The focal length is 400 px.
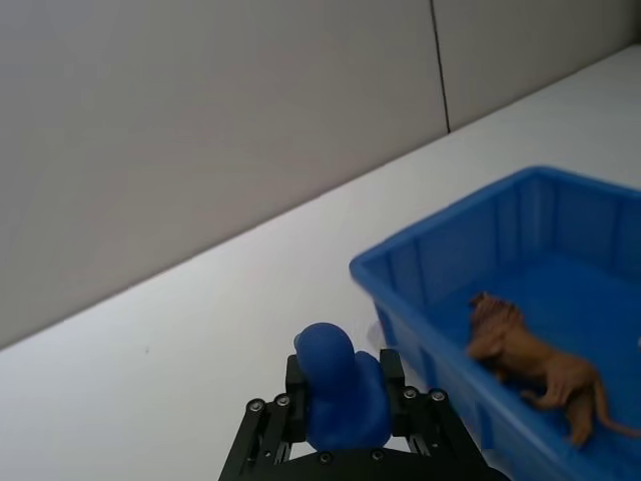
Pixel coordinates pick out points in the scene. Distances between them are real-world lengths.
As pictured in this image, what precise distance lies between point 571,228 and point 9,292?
52.5 cm

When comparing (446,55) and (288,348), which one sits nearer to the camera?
(288,348)

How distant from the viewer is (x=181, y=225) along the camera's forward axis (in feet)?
1.531

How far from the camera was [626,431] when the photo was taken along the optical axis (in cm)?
18.8

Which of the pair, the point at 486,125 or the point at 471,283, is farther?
the point at 486,125

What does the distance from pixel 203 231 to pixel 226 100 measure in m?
0.157

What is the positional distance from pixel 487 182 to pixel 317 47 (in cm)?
25.5

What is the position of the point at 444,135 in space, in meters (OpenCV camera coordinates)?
(0.187, -0.151, 0.604)

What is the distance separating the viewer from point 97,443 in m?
0.276

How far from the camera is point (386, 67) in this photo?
1.710ft

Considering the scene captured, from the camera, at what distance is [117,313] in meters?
0.409

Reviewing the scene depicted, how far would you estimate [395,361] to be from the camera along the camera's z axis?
164mm

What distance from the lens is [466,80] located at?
23.06 inches

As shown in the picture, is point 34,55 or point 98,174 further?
point 98,174

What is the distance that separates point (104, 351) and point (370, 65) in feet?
1.460

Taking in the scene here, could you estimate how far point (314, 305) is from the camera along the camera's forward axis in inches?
13.56

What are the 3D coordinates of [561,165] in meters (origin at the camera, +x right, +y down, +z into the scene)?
(0.265, -0.076, 0.433)

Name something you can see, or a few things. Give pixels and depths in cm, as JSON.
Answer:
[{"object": "doll", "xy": [340, 385], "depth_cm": 14.9}]
